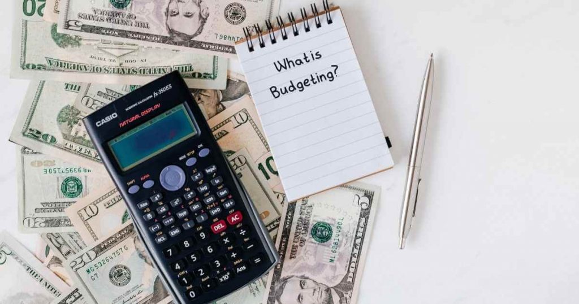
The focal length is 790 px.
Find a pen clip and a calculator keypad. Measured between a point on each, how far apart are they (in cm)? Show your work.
Pen clip: at (416, 196), depth: about 59.2 cm
Calculator keypad: at (200, 229), depth: about 57.3 cm
Gap in the image plane: about 16.1 cm
Depth gap = 59.2 - 57.3 = 1.9 cm
Total distance = sqrt(gap in the image plane^2 + depth gap^2) = sqrt(16.1^2 + 1.9^2) = 16.2 cm
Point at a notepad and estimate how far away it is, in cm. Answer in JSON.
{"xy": [314, 104], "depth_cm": 58.8}
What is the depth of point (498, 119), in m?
0.60
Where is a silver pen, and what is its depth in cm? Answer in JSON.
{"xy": [415, 155], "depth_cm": 58.7}
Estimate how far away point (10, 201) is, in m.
0.61
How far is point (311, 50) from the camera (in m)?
0.59
